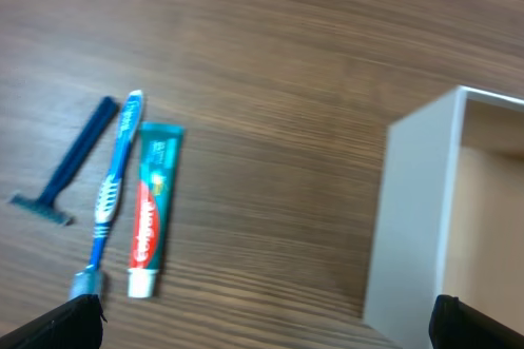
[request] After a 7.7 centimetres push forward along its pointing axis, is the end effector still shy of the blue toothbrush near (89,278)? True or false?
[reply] True
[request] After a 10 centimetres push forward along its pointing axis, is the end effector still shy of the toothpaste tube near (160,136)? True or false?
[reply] True
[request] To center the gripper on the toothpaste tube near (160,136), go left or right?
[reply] Left
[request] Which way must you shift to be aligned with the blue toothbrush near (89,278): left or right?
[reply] Left
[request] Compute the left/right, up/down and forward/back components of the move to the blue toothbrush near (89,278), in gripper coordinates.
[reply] Left: 14.0 centimetres, down: 10.8 centimetres, forward: 13.9 centimetres
